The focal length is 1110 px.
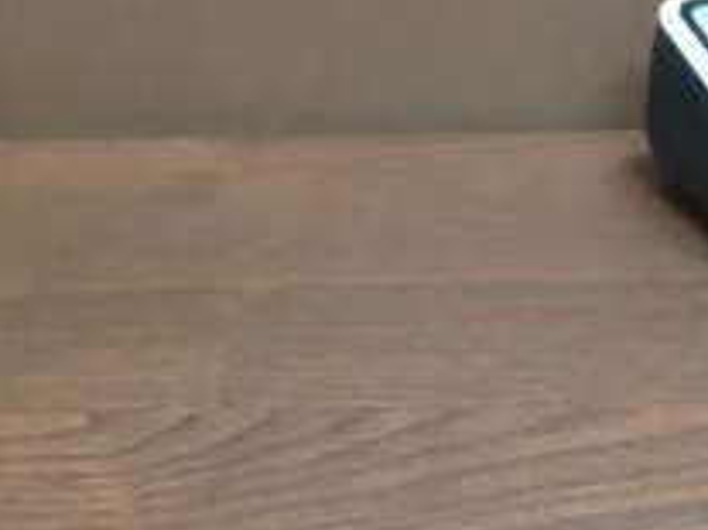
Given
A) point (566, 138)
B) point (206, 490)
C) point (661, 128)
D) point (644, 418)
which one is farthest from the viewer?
point (566, 138)

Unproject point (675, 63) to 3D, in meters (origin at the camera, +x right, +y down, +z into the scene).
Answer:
(0.146, -0.092, 0.515)

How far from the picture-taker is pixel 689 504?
361mm

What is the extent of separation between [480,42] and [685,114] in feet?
0.448

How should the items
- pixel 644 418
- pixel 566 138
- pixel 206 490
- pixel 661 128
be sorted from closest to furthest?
pixel 206 490, pixel 644 418, pixel 661 128, pixel 566 138

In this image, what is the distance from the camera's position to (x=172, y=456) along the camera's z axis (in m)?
0.379

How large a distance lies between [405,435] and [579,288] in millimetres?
127

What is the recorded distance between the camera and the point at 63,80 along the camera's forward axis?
0.620 m

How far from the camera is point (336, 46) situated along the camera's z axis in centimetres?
61.2

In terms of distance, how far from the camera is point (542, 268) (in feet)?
1.612

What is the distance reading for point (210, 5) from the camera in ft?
1.969

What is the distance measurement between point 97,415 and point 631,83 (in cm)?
36.6

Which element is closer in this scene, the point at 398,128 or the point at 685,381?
the point at 685,381

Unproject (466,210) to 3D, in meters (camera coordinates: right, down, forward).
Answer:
(0.054, -0.026, 0.542)

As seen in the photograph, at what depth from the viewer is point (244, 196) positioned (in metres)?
0.553

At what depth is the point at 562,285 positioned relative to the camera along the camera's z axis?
1.573 feet

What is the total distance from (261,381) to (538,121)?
0.284 meters

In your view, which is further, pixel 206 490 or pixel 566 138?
pixel 566 138

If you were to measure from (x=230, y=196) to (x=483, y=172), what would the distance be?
131 millimetres

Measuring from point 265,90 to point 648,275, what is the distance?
9.65 inches

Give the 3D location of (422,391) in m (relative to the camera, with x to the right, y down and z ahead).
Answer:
(0.025, 0.047, 0.412)

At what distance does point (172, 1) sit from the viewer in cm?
59.9
